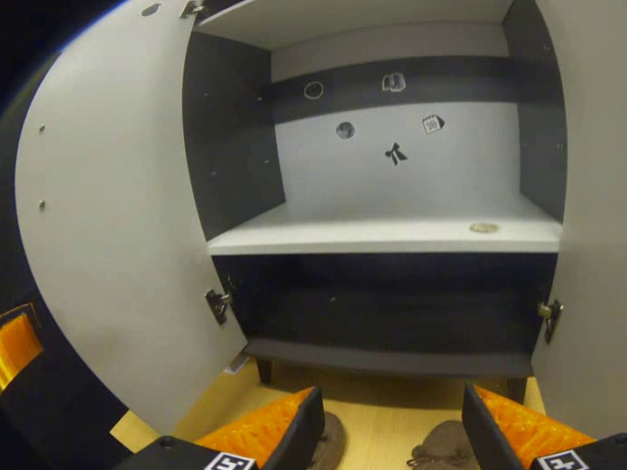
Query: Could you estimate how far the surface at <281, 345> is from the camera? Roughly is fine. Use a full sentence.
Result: The surface at <281, 345> is at a depth of 44 centimetres.
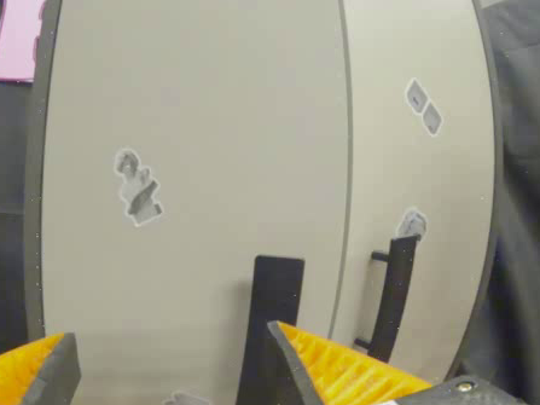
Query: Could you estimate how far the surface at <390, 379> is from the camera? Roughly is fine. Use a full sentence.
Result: The surface at <390, 379> is at a depth of 11 centimetres.
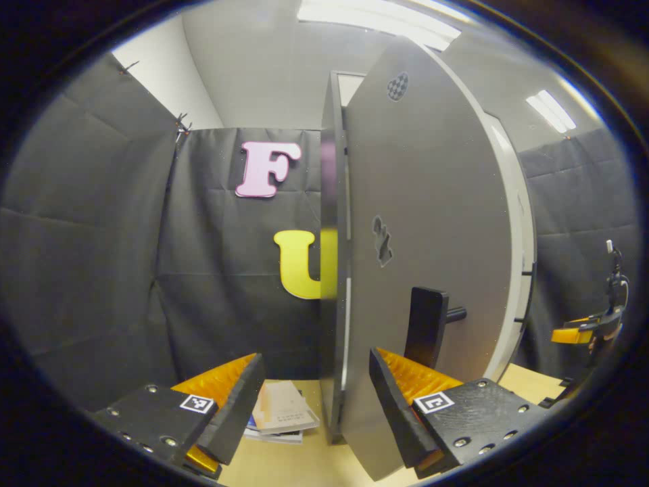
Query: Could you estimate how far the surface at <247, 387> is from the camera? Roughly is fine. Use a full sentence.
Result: The surface at <247, 387> is at a depth of 9 centimetres.
